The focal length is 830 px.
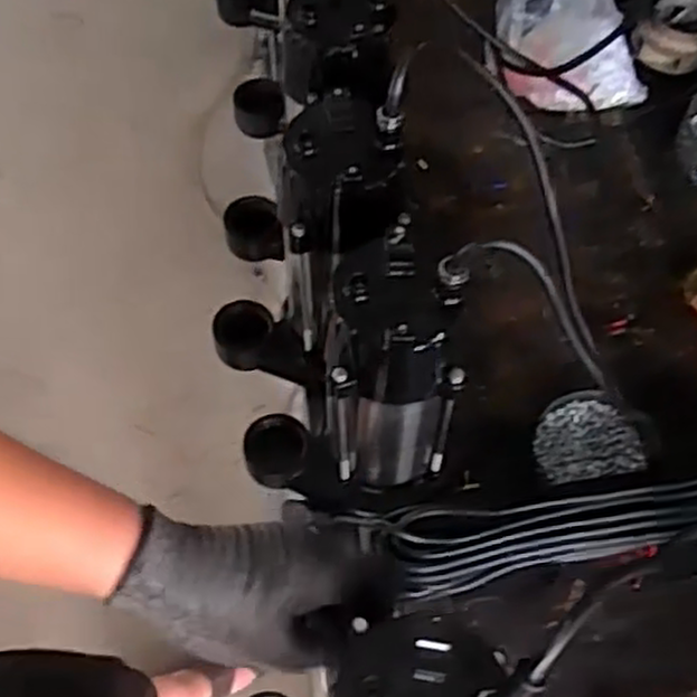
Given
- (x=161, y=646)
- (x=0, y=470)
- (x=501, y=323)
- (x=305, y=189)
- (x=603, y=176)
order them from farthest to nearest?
(x=161, y=646)
(x=603, y=176)
(x=501, y=323)
(x=305, y=189)
(x=0, y=470)

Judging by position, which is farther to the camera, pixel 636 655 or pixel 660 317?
pixel 660 317

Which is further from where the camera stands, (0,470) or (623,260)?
(623,260)

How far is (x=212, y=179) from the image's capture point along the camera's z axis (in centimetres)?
206.9

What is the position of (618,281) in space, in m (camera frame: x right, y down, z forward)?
(0.259, -0.060, 0.818)

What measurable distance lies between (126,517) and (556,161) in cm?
63.7

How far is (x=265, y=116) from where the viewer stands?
86.6 centimetres

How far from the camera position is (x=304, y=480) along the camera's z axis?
2.160 ft

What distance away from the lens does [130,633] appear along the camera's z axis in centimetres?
123.3

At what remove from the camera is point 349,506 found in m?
0.657

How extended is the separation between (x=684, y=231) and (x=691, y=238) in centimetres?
1.2

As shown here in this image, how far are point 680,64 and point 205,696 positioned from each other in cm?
106.9

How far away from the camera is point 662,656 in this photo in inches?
24.56

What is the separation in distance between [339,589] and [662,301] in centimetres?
48.9

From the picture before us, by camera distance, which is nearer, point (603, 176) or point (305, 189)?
point (305, 189)

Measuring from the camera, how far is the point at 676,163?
2.900 feet

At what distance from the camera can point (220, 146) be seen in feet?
6.862

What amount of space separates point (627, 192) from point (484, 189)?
0.143m

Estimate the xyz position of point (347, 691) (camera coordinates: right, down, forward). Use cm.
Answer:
(-0.1, 16.5, 37.8)

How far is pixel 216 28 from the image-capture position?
2.152m

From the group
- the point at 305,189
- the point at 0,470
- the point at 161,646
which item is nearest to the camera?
the point at 0,470

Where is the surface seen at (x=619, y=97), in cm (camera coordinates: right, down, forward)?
(28.8, -26.1, 93.0)

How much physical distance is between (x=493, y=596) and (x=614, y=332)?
0.927 feet
